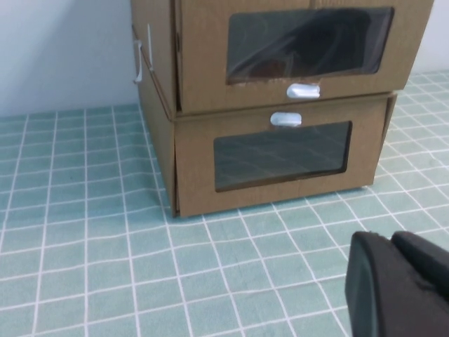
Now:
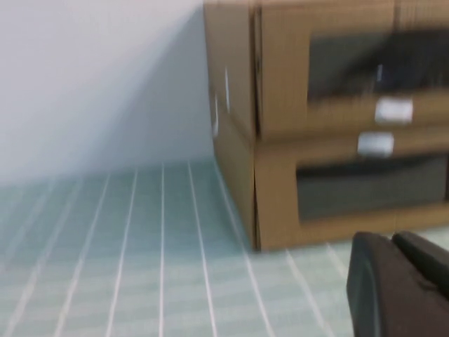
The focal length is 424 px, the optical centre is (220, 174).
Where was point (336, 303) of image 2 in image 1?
[242, 267]
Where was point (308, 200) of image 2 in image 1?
[224, 169]
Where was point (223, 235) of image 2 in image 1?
[145, 196]
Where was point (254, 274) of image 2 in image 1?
[172, 238]
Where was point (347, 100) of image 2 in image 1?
[263, 83]
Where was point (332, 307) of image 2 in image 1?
[239, 271]
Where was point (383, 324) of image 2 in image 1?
on the gripper
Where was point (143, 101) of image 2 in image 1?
[59, 42]
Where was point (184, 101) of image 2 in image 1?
[104, 43]
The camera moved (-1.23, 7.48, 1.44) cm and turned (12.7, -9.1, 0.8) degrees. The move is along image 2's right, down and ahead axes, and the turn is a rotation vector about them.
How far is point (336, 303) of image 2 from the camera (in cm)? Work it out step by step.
Match in image 1: (242, 267)
Lens distortion: small
Corrected for the turn = (242, 267) rotated by (-12.7, 9.1, -0.8) degrees = (318, 375)
Disparity in y = 375 - 303 = 72 px
Pixels from centre = 375 - 174 = 201 px
Depth = (focal length · move down - pixels from centre · move ahead) / disparity = (424 · 7.48 - 201 · 1.44) / 72 = (3171.52 - 289.44) / 72 = 2882.08 / 72 = 40.0 cm
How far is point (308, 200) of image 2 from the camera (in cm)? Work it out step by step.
Match in image 1: (224, 169)
Lens distortion: small
Corrected for the turn = (224, 169) rotated by (-12.7, 9.1, -0.8) degrees = (294, 265)
Disparity in y = 265 - 200 = 65 px
Pixels from centre = 265 - 174 = 91 px
Depth = (focal length · move down - pixels from centre · move ahead) / disparity = (424 · 7.48 - 91 · 1.44) / 65 = (3171.52 - 131.04) / 65 = 3040.48 / 65 = 46.8 cm
